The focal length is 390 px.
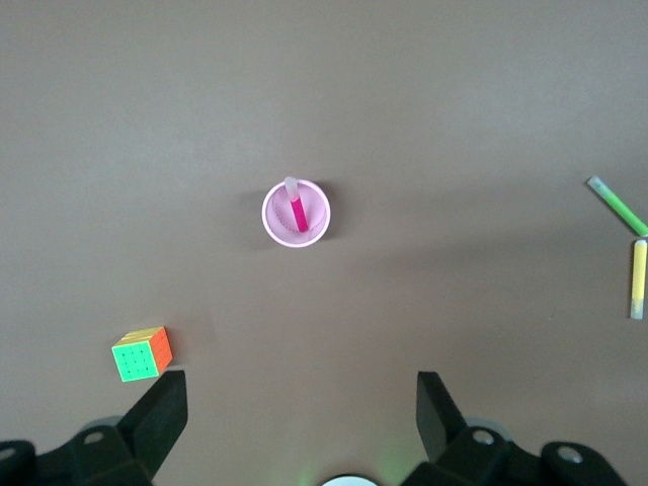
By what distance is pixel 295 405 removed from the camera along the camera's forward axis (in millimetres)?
678

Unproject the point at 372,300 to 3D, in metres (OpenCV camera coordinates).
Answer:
(0.074, 0.086, 0.641)

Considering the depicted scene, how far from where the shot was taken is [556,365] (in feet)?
2.19

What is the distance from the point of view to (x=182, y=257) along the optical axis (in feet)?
2.05

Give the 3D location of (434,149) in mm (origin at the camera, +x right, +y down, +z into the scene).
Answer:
(164, -149, 594)

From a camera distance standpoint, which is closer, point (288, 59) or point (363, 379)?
point (288, 59)

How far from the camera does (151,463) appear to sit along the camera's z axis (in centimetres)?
12.4

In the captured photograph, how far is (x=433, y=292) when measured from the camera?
0.64 metres

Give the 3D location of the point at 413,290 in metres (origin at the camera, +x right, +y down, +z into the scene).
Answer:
(0.141, 0.070, 0.638)

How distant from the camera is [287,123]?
1.920ft

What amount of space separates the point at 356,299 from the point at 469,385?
25.1 cm

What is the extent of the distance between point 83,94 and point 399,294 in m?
0.57

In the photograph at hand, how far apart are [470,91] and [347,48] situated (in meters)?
0.19

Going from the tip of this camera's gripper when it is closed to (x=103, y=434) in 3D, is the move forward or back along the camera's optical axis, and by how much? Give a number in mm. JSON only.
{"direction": "back", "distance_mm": 58}

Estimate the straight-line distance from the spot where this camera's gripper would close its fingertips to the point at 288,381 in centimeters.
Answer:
53.5

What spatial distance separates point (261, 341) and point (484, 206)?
421 millimetres

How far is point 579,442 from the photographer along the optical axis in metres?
0.70

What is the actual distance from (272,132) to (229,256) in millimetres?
205

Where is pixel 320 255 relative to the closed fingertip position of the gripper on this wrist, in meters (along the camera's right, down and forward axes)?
(0.000, -0.049, 0.462)

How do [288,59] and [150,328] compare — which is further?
[150,328]

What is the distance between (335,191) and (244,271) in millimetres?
193

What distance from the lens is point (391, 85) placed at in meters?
0.58

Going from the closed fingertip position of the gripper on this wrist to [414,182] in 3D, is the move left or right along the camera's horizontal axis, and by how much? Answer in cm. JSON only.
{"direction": "right", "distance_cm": 14.5}

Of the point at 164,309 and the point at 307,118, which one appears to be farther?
the point at 164,309

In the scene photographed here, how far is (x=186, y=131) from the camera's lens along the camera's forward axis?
0.59m
